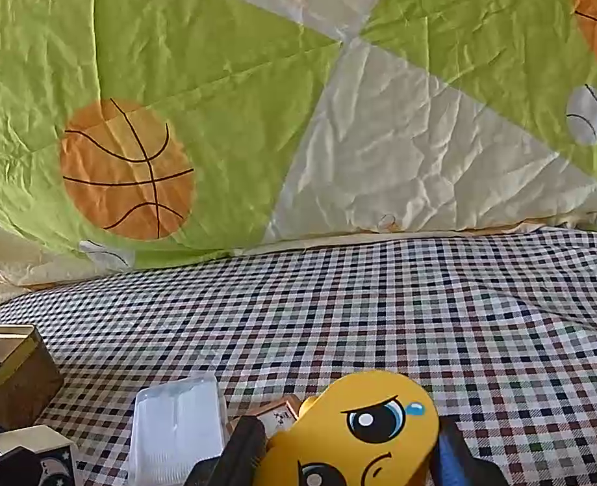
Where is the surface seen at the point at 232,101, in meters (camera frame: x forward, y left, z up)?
(0.355, 0.063, 0.134)

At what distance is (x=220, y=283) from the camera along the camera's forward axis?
0.389 meters

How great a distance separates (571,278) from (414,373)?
7.18 inches

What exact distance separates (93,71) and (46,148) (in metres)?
0.100

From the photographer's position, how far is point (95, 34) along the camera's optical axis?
0.329 metres

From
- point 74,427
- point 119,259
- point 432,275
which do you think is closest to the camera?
point 74,427

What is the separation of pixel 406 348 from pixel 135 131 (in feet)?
1.051

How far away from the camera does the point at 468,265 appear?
0.336 m

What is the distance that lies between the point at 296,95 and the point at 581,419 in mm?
335

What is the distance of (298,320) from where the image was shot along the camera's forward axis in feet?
0.995

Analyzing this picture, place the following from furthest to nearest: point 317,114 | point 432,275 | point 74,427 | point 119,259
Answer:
point 119,259 → point 317,114 → point 432,275 → point 74,427

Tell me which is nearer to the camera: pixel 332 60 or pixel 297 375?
pixel 297 375

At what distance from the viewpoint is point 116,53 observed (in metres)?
0.338

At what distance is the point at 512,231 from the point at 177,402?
1.181 ft

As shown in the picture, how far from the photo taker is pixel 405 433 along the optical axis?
0.097 metres

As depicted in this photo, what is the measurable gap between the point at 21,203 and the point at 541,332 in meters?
0.545

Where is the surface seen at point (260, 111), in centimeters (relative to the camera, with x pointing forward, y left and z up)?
(35.8, 3.7, 12.3)

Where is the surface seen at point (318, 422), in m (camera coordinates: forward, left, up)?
(0.106, -0.005, -0.051)

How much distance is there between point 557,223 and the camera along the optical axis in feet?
1.211

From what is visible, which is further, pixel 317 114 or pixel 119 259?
pixel 119 259

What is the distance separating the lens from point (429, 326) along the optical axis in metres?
0.266

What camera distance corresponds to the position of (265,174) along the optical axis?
0.380m
